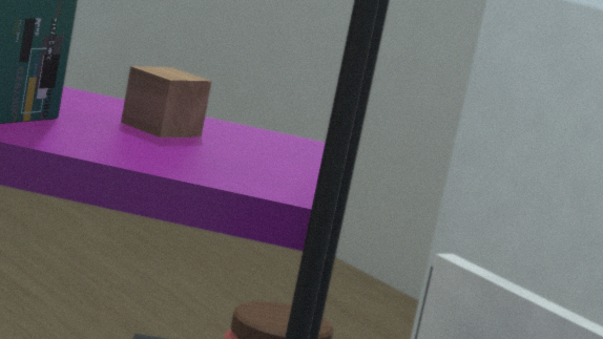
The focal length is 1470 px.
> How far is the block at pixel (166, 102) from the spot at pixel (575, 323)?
A straight line from the block at pixel (166, 102) to the spot at pixel (575, 323) would be 0.56 m long.
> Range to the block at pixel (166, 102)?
In camera coordinates, the block at pixel (166, 102) has a depth of 0.66 m.
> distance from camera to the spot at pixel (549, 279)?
The depth of the spot at pixel (549, 279) is 2.53 m.
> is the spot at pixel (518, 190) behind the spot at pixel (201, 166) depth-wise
Yep
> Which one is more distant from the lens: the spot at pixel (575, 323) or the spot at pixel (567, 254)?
Given the spot at pixel (575, 323) and the spot at pixel (567, 254), the farther one from the lens is the spot at pixel (567, 254).
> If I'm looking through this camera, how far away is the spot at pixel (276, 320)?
Along the camera's viewing axis, the spot at pixel (276, 320) is 0.97 m out.
